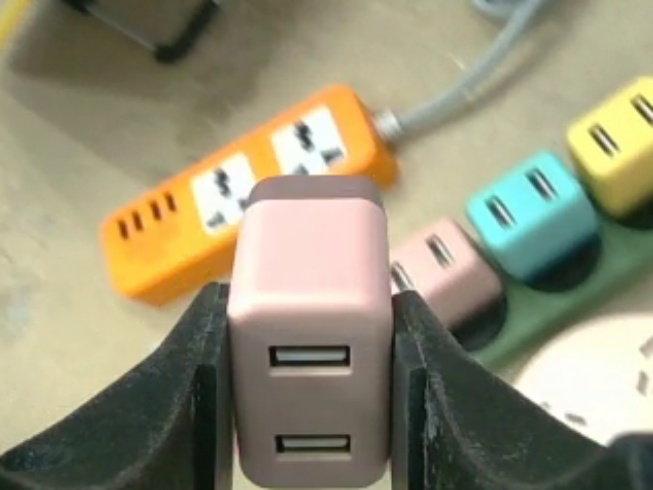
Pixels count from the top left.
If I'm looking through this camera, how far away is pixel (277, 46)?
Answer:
46.1 centimetres
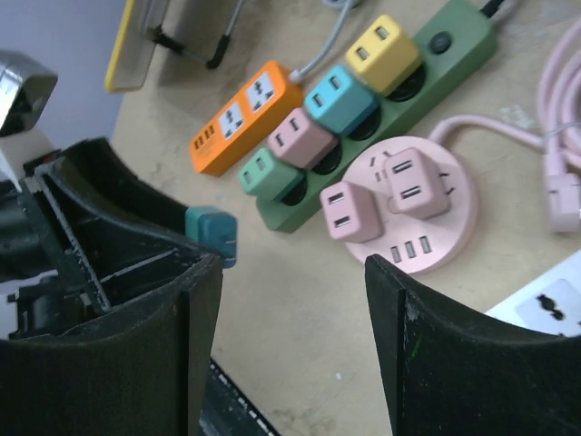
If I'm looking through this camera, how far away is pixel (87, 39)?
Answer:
59.0 centimetres
